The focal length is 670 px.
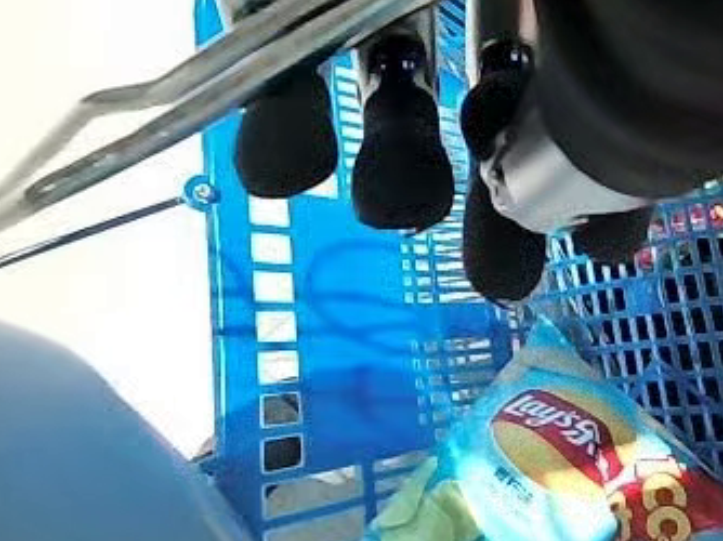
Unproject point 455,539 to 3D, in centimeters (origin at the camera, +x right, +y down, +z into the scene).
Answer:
(4.3, 12.2, 31.2)

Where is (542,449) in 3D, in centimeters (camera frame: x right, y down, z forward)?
(8.5, 8.3, 31.6)

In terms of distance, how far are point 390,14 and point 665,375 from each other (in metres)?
0.333

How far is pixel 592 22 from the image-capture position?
60 mm

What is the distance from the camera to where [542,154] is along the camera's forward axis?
87mm

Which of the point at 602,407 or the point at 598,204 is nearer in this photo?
the point at 598,204

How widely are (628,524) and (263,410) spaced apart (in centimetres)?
18.0

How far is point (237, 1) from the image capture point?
12.0cm

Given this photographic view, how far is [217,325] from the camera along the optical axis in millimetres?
339

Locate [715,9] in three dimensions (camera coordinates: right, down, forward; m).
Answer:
(0.028, -0.021, 0.052)

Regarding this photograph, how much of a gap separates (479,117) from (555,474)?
0.228m

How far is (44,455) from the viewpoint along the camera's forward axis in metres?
0.161

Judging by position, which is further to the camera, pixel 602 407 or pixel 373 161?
pixel 602 407

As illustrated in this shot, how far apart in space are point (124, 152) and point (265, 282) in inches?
9.76

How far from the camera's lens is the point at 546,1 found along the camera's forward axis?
0.217ft

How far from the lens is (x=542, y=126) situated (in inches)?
3.28

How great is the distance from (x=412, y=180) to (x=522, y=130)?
3.5 centimetres

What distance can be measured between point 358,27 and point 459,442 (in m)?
0.267

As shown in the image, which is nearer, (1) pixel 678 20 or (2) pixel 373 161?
(1) pixel 678 20

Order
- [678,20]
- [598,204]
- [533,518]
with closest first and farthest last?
[678,20] → [598,204] → [533,518]

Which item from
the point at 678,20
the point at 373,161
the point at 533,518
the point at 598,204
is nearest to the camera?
the point at 678,20

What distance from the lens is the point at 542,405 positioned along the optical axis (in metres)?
0.329

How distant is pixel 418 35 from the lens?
0.436 ft
